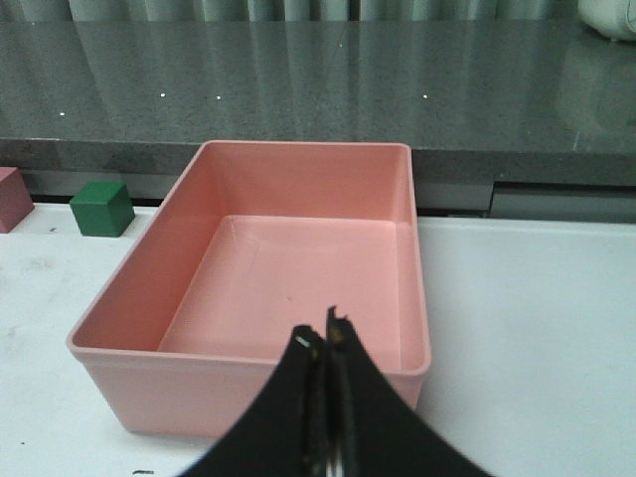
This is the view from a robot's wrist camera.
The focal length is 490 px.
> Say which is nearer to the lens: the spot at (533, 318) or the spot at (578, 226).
spot at (533, 318)
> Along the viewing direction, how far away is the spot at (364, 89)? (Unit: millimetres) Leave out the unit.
721
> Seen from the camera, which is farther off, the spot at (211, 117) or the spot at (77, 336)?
spot at (211, 117)
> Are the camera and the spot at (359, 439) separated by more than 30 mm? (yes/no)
yes
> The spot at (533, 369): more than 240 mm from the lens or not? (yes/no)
yes
